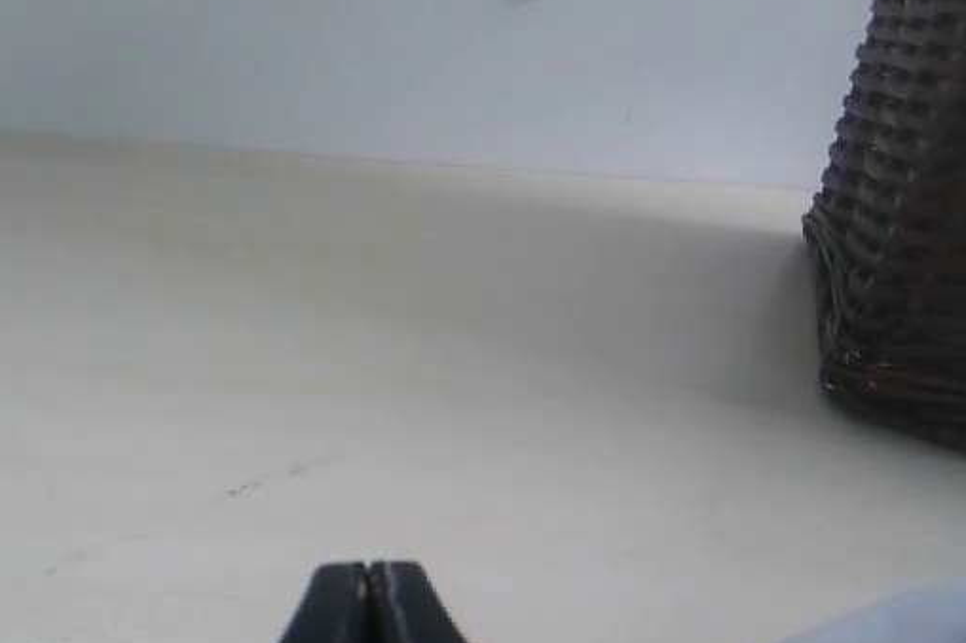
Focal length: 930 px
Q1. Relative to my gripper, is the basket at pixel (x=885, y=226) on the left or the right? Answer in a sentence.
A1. The side of the gripper that the basket at pixel (x=885, y=226) is on is the right.

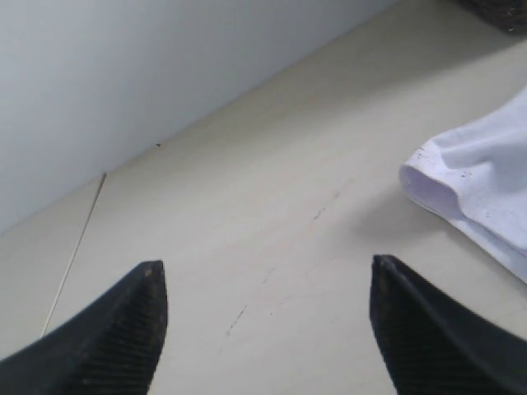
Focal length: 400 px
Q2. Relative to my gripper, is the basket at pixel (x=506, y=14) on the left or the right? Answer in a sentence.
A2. The side of the gripper that the basket at pixel (x=506, y=14) is on is the right.

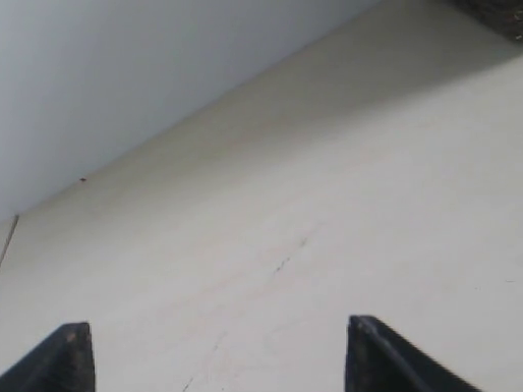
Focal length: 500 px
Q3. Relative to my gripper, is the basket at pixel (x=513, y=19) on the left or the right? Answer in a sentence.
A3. The side of the gripper that the basket at pixel (x=513, y=19) is on is the right.

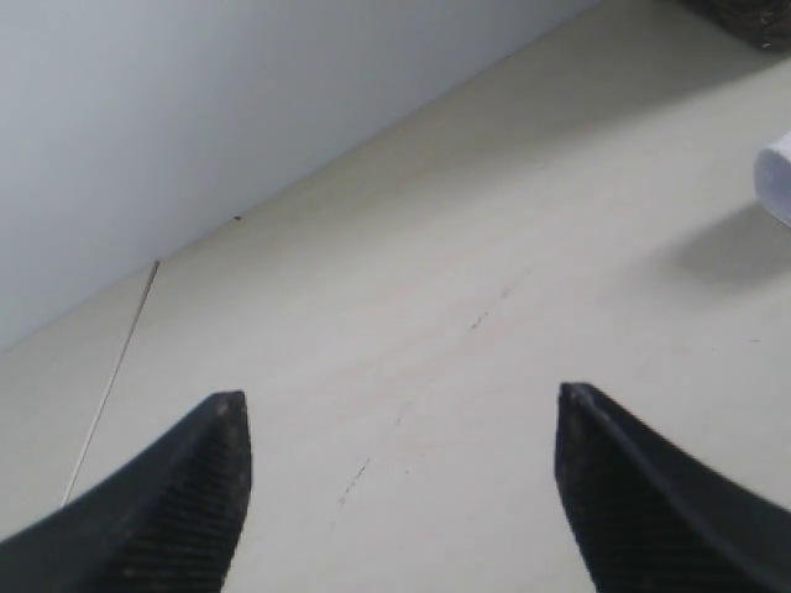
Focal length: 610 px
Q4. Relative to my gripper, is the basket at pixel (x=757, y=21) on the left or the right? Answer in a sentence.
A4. The side of the gripper that the basket at pixel (x=757, y=21) is on is the right.

